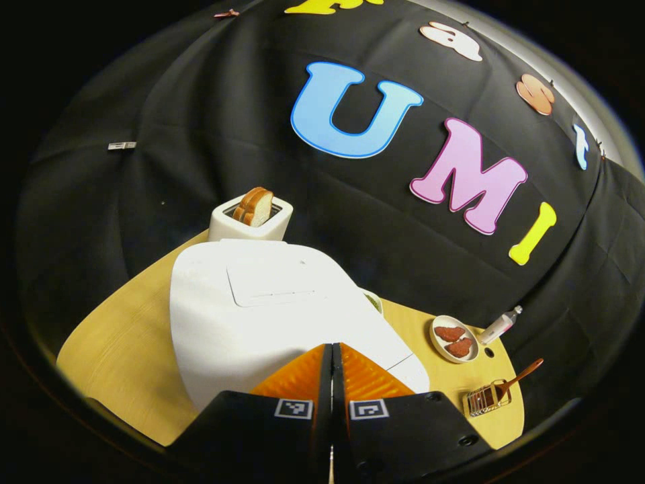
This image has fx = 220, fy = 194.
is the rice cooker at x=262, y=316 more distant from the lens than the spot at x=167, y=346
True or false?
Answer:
false
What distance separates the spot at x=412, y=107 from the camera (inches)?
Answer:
It's 16.3in away.
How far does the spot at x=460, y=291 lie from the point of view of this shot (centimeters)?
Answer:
The spot at x=460, y=291 sits about 65.4cm away.
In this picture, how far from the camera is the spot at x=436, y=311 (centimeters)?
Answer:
That's 70.2cm.
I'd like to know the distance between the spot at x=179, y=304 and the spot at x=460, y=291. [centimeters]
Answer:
About 82.1cm, straight-line.
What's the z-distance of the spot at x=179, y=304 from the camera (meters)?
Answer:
Roughly 0.151m.
